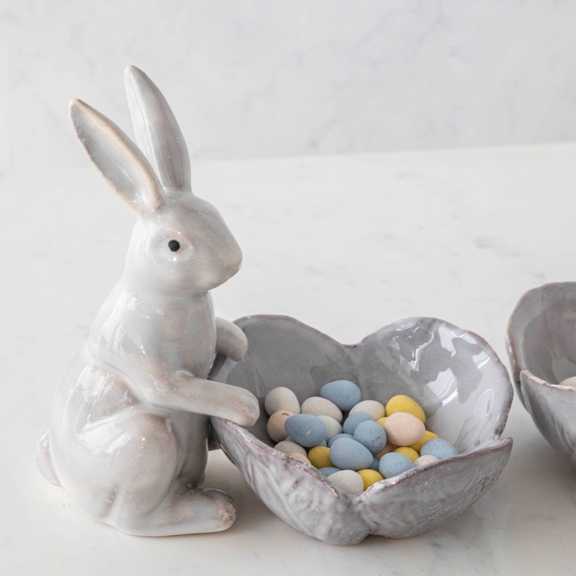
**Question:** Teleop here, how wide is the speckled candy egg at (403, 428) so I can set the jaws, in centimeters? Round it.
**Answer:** 2

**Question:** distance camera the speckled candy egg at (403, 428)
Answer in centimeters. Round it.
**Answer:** 62

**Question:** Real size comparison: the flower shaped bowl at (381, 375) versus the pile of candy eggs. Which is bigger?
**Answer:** flower shaped bowl

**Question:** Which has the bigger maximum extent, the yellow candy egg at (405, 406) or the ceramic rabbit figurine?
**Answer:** ceramic rabbit figurine

